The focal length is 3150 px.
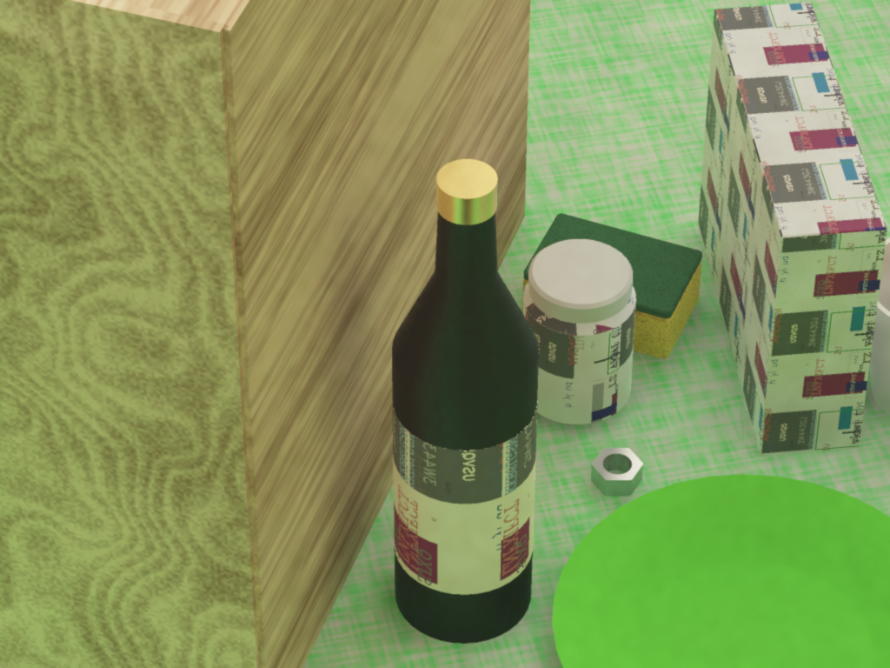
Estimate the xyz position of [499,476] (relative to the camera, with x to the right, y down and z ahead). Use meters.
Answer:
(0.028, 0.074, 1.643)

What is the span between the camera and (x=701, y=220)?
6.442 feet

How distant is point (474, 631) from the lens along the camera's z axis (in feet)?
5.643

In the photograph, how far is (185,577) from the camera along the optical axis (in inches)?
63.33

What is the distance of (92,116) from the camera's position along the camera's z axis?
1413mm

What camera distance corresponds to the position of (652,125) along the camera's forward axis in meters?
2.052

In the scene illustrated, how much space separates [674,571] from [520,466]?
15.2 centimetres

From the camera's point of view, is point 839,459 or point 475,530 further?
point 839,459

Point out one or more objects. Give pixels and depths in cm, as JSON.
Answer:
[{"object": "box", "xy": [789, 229], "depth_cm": 171.9}, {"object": "nut", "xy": [618, 463], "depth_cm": 181.9}]

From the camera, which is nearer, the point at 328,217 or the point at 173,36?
the point at 173,36

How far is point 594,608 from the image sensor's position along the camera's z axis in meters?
1.725

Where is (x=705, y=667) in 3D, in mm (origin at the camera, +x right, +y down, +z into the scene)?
(141, 181, 1709)

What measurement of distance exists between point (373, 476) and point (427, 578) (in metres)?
0.091

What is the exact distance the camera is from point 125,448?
1557 mm

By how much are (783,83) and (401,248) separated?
0.847ft

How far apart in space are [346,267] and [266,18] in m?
0.243

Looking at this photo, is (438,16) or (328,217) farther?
(438,16)

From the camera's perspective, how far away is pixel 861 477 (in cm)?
181.9
